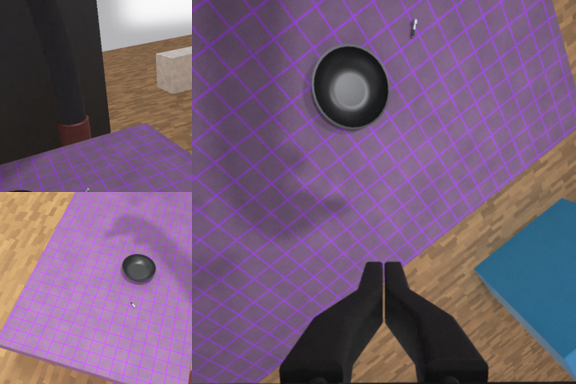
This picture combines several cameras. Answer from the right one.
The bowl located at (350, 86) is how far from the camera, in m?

0.37 metres

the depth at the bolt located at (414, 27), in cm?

37 centimetres

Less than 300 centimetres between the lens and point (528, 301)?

yes

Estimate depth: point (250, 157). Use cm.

37 centimetres

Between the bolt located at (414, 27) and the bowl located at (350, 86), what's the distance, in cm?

14 centimetres

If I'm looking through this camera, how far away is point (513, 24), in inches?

16 inches

